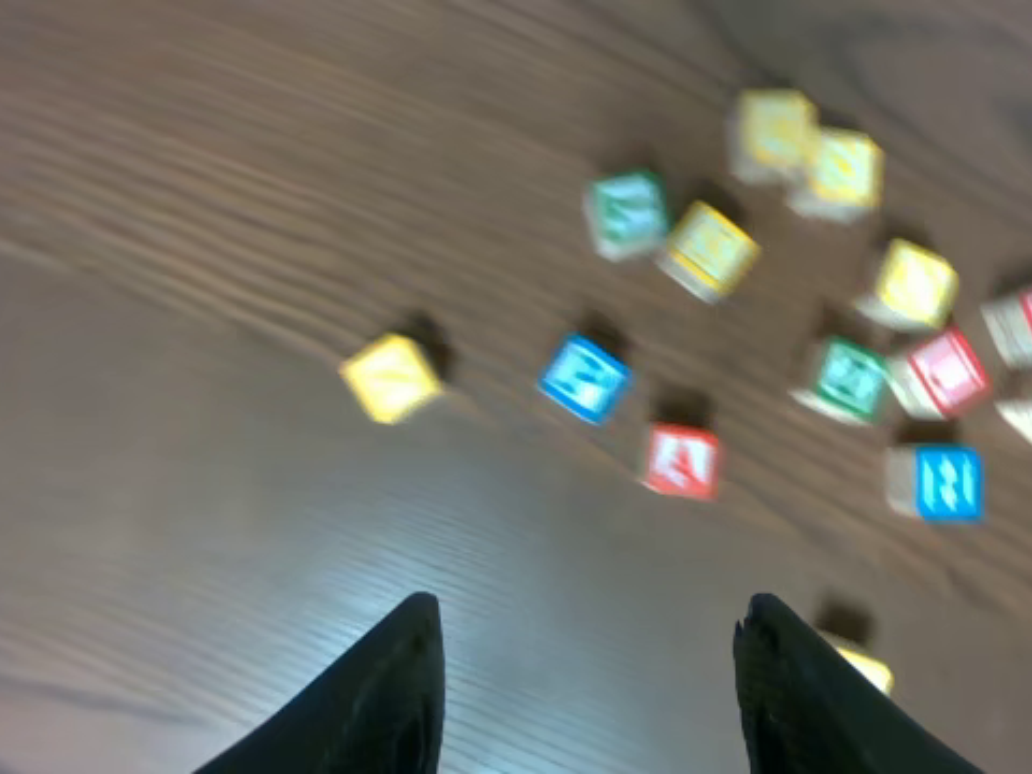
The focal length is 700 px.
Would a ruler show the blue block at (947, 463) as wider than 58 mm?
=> No
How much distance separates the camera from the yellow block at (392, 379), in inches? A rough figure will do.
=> Approx. 12 in
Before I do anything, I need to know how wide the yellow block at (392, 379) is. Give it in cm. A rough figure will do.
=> Approx. 3 cm
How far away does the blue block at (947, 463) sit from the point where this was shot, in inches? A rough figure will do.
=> Approx. 13 in
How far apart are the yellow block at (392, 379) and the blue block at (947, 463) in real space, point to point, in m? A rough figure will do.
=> Approx. 0.26 m
